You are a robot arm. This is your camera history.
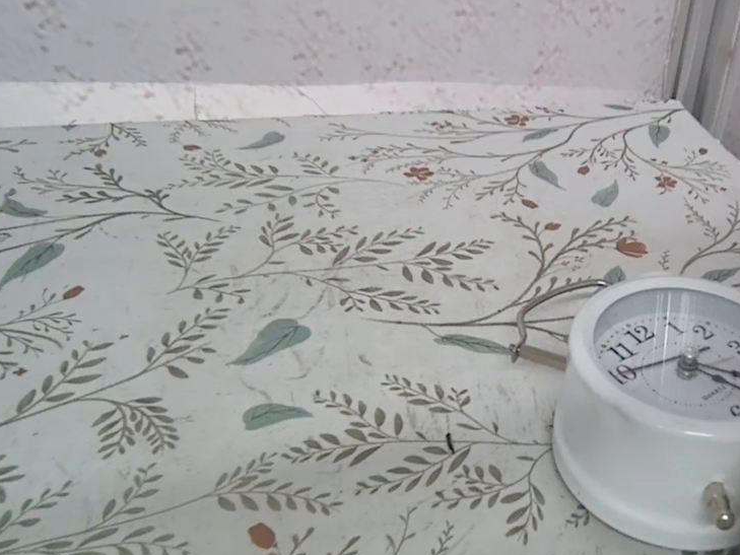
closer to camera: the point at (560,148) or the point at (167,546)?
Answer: The point at (167,546)
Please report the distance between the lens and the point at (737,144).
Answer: About 0.428 m
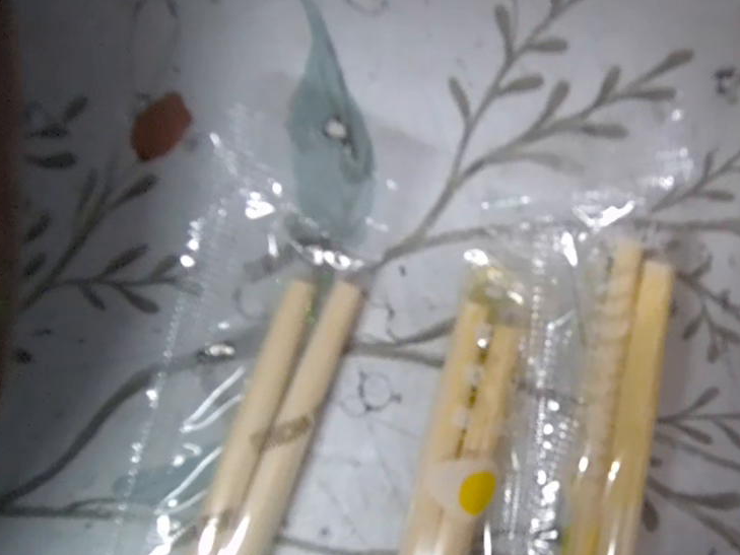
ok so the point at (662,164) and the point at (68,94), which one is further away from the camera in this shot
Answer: The point at (68,94)
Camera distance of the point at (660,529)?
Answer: About 0.084 m
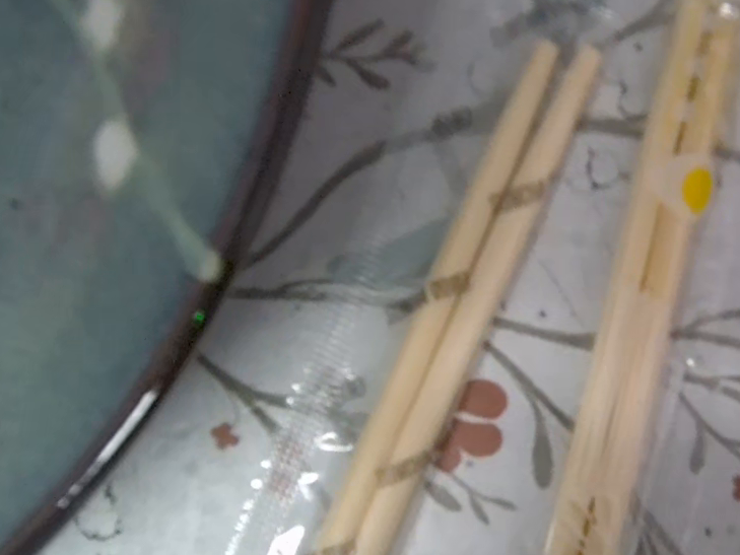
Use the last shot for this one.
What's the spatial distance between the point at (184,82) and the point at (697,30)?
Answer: About 0.065 m
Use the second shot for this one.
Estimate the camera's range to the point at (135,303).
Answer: About 0.108 m
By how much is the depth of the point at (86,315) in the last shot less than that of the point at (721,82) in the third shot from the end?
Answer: 0.350 m
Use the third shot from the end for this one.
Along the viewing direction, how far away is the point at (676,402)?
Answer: About 0.195 m
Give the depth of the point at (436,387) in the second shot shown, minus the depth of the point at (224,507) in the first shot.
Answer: -0.143 m
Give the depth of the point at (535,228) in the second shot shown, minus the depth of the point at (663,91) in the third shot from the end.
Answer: -0.430 m
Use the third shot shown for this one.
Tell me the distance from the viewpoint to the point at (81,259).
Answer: About 0.096 m
